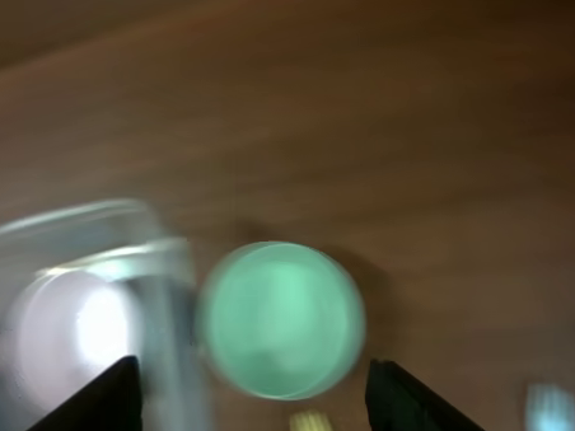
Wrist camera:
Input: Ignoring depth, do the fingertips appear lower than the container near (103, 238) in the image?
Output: yes
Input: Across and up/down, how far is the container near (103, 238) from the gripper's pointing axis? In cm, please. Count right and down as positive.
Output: (-14.8, 9.5)
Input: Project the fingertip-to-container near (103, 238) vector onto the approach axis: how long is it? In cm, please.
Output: 26.2
